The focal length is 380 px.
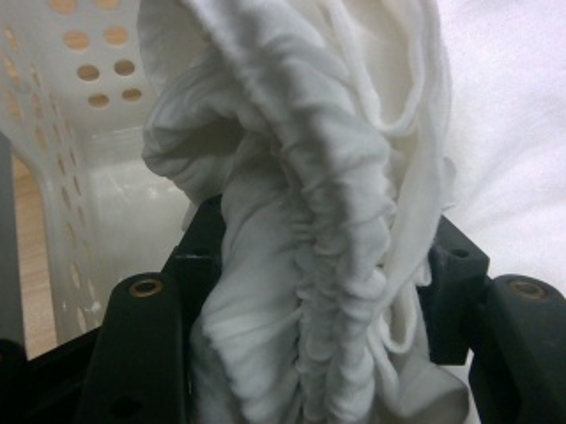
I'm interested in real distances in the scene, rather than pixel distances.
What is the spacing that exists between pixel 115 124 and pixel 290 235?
0.485 feet

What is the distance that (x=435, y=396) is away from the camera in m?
0.063

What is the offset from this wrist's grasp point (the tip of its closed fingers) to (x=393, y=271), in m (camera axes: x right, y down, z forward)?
(0.009, 0.003, -0.051)

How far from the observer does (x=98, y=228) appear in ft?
0.553

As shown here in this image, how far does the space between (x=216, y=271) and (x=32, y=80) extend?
112 mm

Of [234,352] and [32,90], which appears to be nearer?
[234,352]

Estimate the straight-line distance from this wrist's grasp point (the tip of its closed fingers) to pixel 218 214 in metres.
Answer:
0.032

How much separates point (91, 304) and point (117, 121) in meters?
0.090

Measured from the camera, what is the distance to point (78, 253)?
139mm

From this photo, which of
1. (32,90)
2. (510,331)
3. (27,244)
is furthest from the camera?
(27,244)

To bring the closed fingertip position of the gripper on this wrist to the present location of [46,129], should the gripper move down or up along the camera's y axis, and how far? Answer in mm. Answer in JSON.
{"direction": "up", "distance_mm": 36}

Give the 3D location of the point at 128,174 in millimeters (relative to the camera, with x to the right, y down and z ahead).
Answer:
(-75, -18, 183)

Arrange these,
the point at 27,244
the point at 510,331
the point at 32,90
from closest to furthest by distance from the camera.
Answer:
the point at 510,331 < the point at 32,90 < the point at 27,244

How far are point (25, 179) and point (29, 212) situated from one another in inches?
0.73

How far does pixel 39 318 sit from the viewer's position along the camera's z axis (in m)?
0.148

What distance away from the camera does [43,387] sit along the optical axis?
0.201 ft

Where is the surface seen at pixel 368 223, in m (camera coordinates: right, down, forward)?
(0.013, 0.002, 0.059)

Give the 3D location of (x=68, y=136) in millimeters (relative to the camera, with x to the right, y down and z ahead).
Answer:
(-92, -32, 162)

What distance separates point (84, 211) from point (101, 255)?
0.021 meters

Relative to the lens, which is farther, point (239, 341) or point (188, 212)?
point (188, 212)

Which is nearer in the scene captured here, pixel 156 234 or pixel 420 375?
pixel 420 375

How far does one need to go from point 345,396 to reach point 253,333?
1.8cm

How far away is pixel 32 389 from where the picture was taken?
2.35 inches

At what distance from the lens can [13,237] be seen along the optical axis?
0.091 metres

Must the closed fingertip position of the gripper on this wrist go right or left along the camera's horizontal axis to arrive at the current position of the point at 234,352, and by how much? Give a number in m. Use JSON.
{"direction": "left", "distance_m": 0.017}

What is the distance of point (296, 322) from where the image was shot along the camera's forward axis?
0.220 feet

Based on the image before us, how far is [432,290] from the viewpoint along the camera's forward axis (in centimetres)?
7.6
